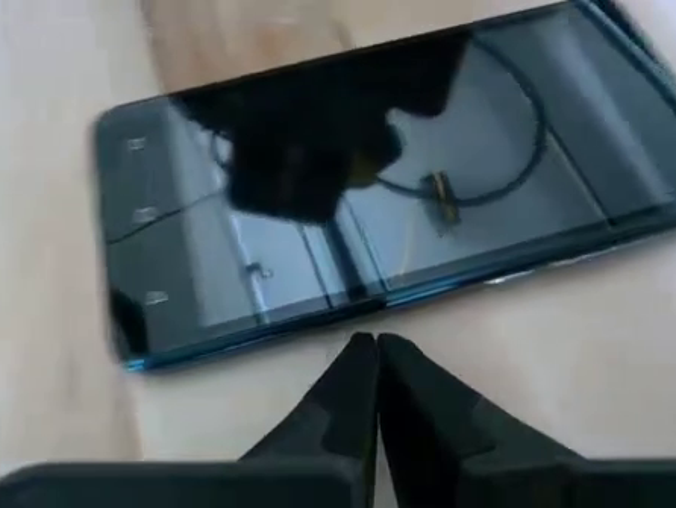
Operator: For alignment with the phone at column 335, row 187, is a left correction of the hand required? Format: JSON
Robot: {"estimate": true}
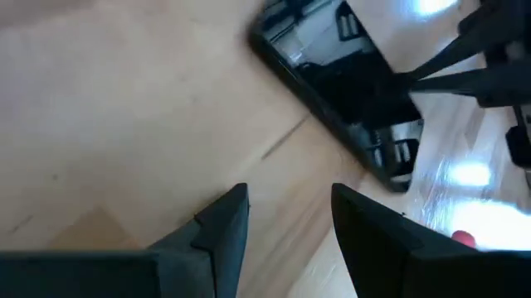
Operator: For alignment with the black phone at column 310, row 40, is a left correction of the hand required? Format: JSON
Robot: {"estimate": false}
